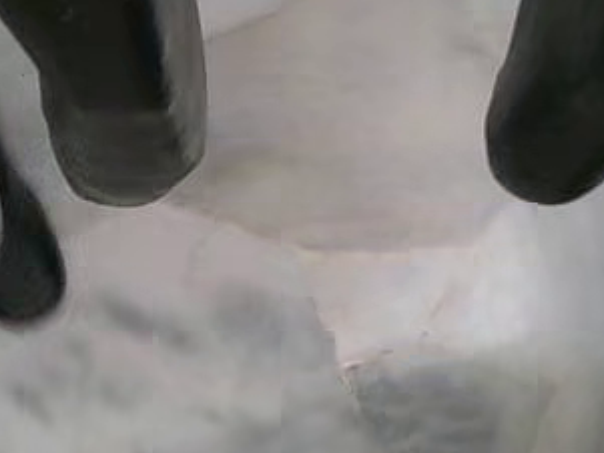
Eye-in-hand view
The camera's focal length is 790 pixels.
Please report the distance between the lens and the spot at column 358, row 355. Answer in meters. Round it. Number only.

0.65

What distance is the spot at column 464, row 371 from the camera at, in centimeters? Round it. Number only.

67

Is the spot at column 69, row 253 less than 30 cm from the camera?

no

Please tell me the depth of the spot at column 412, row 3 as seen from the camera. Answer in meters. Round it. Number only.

0.65

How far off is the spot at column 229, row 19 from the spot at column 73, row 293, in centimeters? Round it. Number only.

25

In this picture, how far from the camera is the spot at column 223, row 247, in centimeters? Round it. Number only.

62

